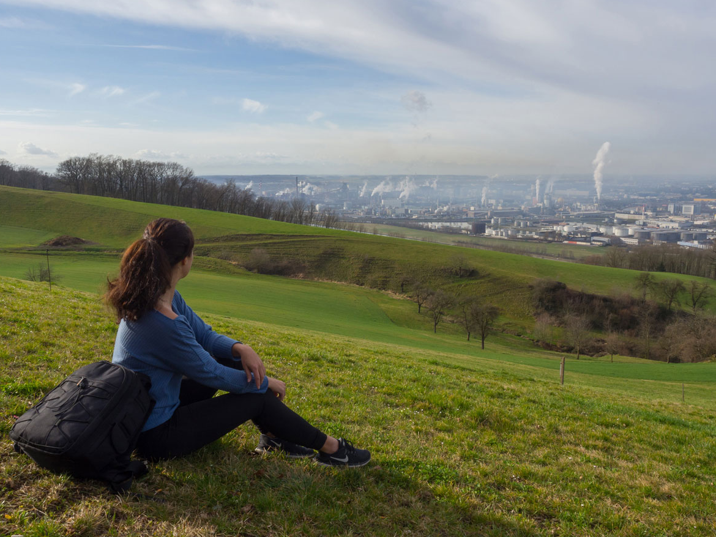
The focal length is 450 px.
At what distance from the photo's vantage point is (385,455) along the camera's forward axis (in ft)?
17.7

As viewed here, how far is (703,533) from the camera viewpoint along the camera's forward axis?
15.0 feet

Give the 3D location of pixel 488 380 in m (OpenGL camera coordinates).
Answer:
(3.77, -3.24, -13.15)

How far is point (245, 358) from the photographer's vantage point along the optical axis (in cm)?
466

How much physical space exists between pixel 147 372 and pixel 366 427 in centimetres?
342

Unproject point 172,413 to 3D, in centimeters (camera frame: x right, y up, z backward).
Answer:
(-179, -140, -437)

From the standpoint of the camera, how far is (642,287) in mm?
76759

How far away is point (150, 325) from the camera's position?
4086mm

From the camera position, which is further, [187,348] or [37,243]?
[37,243]

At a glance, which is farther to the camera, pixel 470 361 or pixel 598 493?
pixel 470 361

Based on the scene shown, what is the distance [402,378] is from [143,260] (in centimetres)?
715

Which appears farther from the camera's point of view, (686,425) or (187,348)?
(686,425)

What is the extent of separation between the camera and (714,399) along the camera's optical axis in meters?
26.1

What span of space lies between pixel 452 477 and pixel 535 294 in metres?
73.7

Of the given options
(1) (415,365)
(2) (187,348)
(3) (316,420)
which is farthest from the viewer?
(1) (415,365)

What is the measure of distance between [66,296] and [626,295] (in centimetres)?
7843

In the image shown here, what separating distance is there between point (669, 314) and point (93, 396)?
277ft

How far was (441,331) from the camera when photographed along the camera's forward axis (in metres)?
58.0

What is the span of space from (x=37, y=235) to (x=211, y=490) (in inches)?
3692

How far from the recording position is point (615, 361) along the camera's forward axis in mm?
48487

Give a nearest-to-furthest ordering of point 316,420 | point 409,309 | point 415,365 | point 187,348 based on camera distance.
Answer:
point 187,348, point 316,420, point 415,365, point 409,309

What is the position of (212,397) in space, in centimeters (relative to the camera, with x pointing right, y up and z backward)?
(-166, -146, -515)

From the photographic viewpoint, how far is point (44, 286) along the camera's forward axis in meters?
20.6
